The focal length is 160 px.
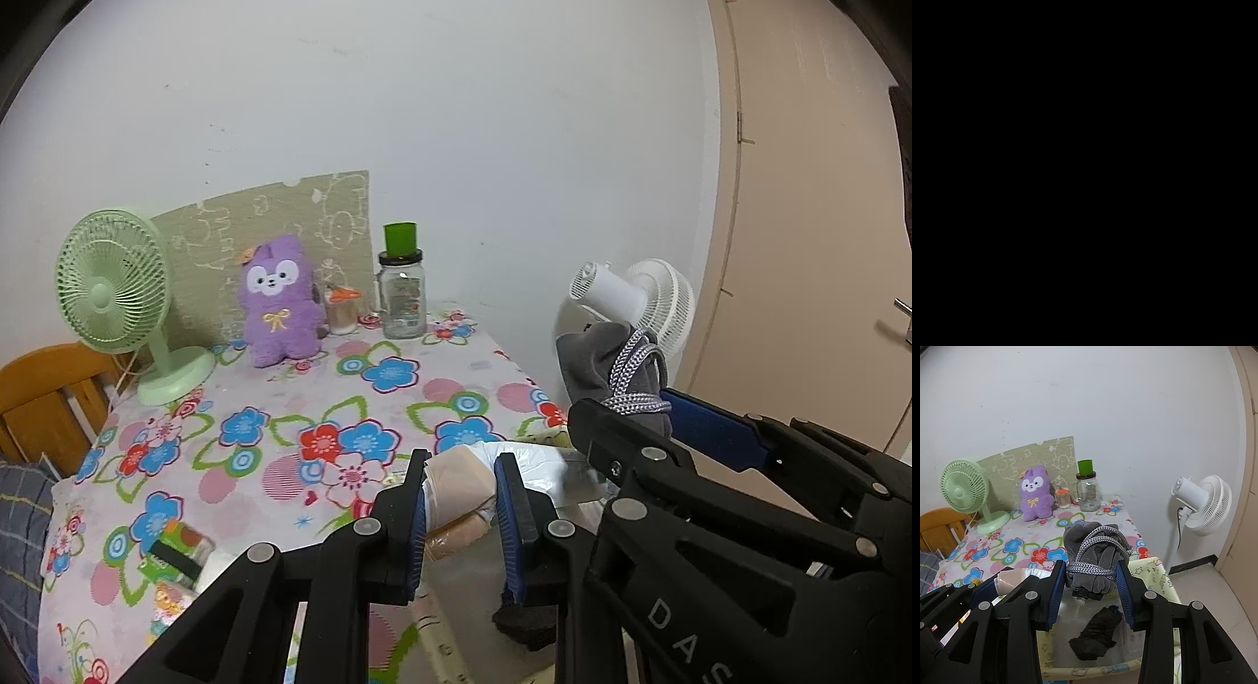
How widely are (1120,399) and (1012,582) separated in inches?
27.59

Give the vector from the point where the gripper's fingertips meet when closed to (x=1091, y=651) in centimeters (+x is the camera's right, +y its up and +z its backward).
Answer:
(0.1, -13.6, -2.9)

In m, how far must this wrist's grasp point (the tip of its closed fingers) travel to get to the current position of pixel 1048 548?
0.334

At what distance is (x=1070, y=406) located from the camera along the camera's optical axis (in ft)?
1.756

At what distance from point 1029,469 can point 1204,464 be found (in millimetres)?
867

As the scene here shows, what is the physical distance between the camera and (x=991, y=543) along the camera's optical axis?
499 millimetres

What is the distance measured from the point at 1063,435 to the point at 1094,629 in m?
0.646

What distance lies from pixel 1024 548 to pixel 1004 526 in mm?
212

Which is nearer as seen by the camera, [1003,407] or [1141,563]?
[1141,563]

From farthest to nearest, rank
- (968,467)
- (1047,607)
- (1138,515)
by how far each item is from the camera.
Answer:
(1138,515), (968,467), (1047,607)

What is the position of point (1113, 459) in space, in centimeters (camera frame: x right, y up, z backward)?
(10.6, 23.8, -65.5)

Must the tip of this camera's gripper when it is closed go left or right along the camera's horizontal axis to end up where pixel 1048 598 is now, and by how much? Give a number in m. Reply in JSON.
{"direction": "left", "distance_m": 0.024}

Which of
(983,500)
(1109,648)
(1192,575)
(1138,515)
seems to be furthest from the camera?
(1192,575)

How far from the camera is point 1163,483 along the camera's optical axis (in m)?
0.715

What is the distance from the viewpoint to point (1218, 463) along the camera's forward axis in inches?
25.76

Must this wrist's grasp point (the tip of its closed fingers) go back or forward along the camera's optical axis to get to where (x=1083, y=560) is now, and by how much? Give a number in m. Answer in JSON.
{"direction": "back", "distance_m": 0.018}

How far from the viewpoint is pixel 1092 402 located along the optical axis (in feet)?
1.739

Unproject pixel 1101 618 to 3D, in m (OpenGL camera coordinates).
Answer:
(0.020, -0.161, -0.214)

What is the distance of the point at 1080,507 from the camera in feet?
1.996

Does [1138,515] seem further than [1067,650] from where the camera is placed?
Yes

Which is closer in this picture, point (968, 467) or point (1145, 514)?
point (968, 467)

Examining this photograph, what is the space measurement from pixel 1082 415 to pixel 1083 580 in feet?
2.099

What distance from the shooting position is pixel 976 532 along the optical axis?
0.587 metres

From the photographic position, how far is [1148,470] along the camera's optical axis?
2.240 ft

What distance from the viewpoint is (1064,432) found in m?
0.587

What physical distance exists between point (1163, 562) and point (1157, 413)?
0.904 meters

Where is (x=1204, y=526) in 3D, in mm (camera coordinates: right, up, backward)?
(461, -39, -515)
